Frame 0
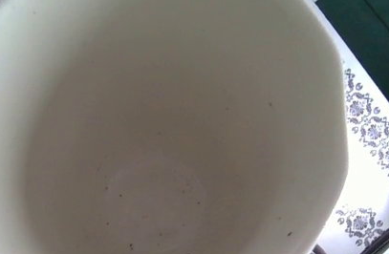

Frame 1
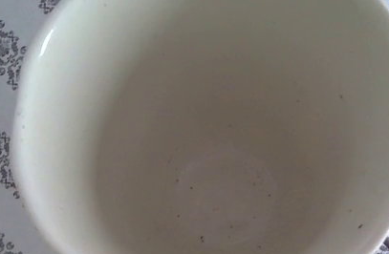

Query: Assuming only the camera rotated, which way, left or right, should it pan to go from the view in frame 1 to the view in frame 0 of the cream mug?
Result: right
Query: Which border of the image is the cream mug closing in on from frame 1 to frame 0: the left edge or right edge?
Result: left edge
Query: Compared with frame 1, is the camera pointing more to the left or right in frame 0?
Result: right
